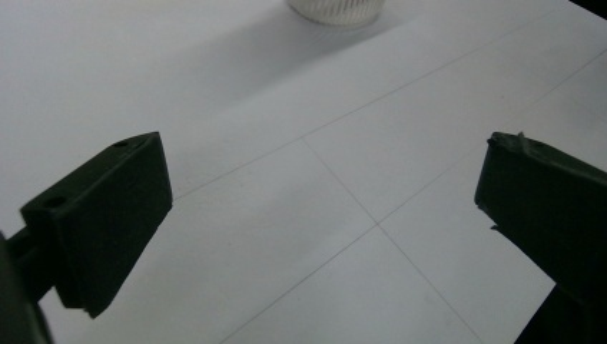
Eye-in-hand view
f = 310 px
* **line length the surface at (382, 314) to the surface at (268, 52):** 25.7 cm
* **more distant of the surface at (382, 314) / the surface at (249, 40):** the surface at (249, 40)
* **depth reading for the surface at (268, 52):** 31.4 cm
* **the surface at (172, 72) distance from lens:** 27.8 cm
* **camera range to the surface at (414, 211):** 23.6 cm
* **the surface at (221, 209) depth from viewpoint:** 21.3 cm
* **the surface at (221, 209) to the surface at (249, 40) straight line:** 19.3 cm
